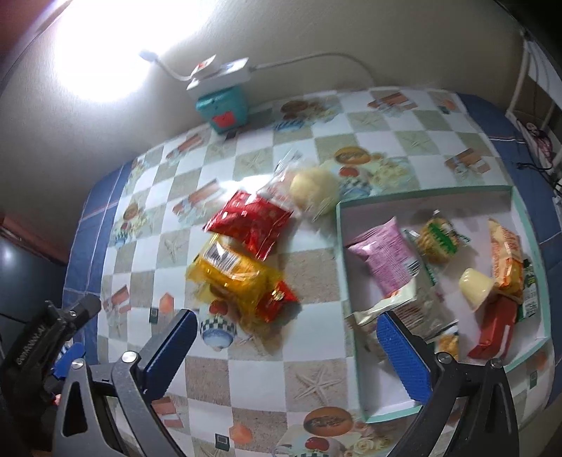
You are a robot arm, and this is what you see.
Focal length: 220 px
Q1. The mint-rimmed white tray located at (x=342, y=253) — depth in millimetres? Number only.
A1. 206

Q2. From where the camera stands, is the red snack bag located at (x=251, y=221) or the surface at (x=301, y=366) closer?
A2. surface at (x=301, y=366)

Q3. What's the camera depth reading for the yellow snack bag located at (x=234, y=272) in millimetres? Number only.
A3. 220

Q4. What's the distance from my viewpoint to the surface at (x=296, y=361) in millimetres? Number only.
A4. 208

Q5. What's the camera depth reading for the teal box located at (x=223, y=107) in millimetres? Number only.
A5. 312

